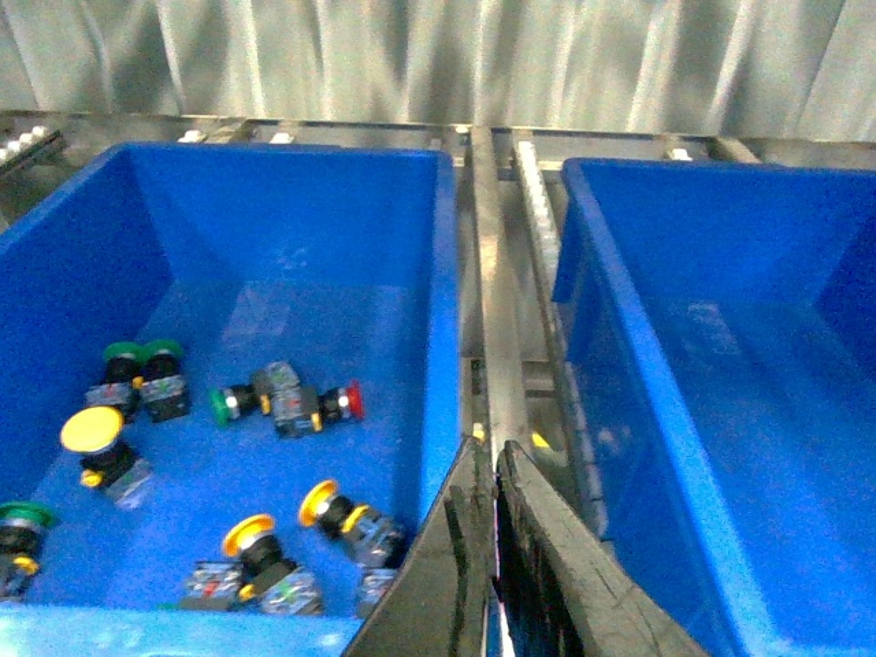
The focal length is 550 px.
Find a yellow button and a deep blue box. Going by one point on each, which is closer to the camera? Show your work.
Yellow button: pixel (89, 431), depth ≈ 41.7 cm
Deep blue box: pixel (704, 471), depth ≈ 27.9 cm
Comparison: 27.9 < 41.7
Answer: deep blue box
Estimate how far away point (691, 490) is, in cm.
27.2
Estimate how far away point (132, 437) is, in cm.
47.6
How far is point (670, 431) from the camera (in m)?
0.300
